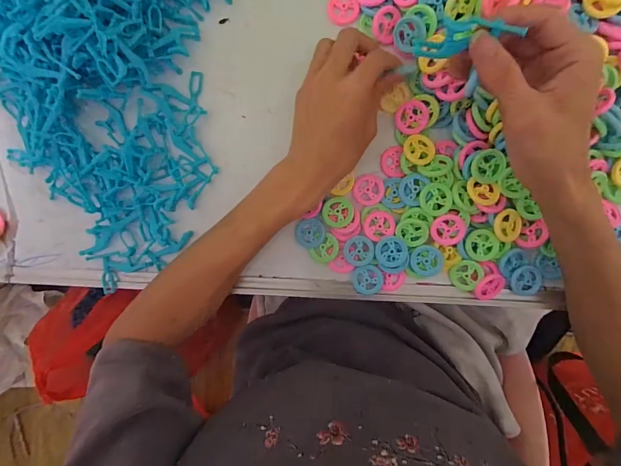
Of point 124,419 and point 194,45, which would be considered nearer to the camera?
point 124,419

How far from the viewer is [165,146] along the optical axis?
349 millimetres

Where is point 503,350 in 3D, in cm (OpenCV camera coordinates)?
(26.8, 16.3, 48.7)

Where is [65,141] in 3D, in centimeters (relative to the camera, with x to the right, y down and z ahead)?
(-23.8, -8.9, 34.1)

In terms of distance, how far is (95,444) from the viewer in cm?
24.8

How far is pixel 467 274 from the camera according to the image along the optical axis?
334 millimetres

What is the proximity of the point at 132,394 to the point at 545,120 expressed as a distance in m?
0.352

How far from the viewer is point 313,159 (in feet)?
0.955

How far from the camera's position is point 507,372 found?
50.2 cm

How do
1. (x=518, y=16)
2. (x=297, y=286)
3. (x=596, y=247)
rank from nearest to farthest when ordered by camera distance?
(x=518, y=16), (x=596, y=247), (x=297, y=286)

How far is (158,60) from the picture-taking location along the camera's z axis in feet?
1.078

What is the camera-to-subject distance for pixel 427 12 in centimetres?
29.3

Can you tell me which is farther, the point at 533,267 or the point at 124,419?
the point at 533,267

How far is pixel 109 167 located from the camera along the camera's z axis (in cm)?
34.6

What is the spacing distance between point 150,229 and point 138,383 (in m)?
0.146

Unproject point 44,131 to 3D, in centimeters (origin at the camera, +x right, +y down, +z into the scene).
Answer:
(-25.3, -9.6, 33.3)

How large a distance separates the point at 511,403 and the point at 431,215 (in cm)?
33.9

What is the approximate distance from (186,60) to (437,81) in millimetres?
237

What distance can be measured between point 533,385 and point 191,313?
466 millimetres

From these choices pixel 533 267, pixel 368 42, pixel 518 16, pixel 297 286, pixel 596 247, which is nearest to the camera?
pixel 518 16

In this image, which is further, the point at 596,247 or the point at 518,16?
the point at 596,247

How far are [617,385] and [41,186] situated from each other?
1.850 feet

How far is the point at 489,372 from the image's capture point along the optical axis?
0.441 metres
